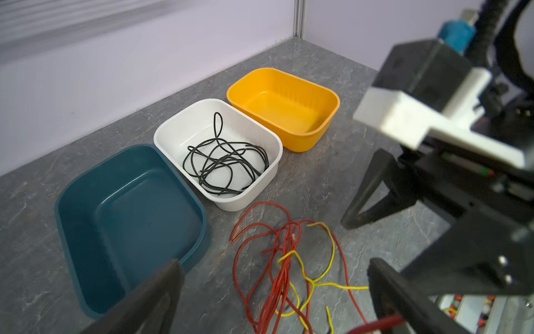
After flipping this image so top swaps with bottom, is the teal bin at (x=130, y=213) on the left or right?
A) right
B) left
B

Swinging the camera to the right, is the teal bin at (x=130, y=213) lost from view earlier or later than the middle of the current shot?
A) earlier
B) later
A

